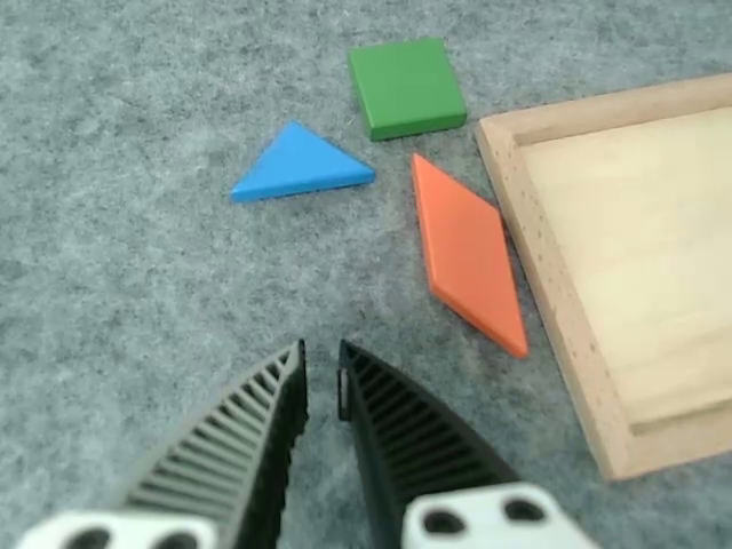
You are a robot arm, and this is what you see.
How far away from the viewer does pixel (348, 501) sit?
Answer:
approx. 14.1 cm
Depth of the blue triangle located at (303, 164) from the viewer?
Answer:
approx. 16.4 cm
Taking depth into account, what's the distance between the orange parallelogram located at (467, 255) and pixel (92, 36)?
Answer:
approx. 15.8 cm
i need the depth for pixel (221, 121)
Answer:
approx. 17.6 cm
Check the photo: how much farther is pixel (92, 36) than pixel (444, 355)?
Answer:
approx. 3.9 cm
